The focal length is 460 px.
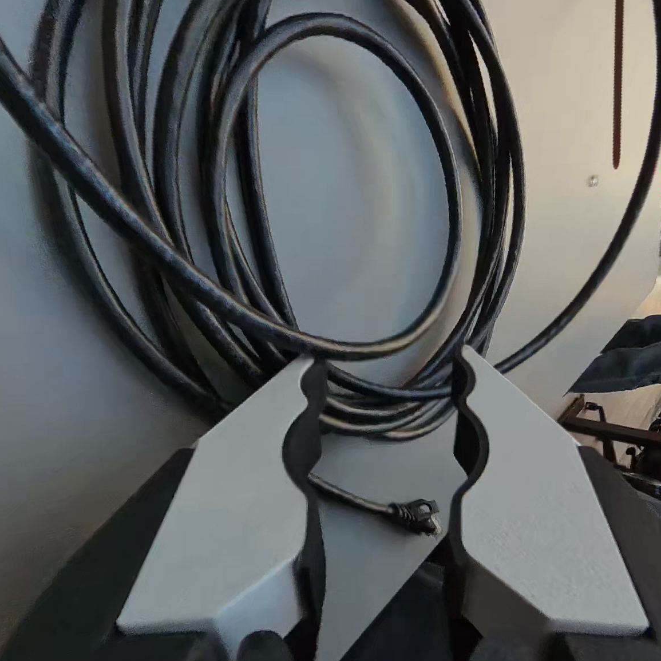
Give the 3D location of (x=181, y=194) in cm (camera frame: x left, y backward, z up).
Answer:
(3.9, -14.0, 3.5)

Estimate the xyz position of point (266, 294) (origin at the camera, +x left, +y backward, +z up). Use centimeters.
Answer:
(1.8, -15.7, 0.9)

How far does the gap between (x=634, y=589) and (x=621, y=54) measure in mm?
435

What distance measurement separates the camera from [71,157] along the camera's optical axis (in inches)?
3.65

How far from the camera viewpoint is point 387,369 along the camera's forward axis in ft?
0.66

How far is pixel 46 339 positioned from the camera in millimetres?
120

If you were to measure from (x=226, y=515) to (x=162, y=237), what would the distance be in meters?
0.06

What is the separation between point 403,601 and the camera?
0.25 m

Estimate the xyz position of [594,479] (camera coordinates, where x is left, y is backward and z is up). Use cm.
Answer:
(-4.9, -7.6, -2.8)

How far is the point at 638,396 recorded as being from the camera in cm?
336.4

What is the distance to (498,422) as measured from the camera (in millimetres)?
94

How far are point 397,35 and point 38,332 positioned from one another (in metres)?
0.17

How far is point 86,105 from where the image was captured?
0.13 metres

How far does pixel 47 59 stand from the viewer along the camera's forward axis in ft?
0.38

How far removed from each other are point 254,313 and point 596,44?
35.3 cm

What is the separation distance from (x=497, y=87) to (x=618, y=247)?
9.0 cm

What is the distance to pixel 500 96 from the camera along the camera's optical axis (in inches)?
8.23
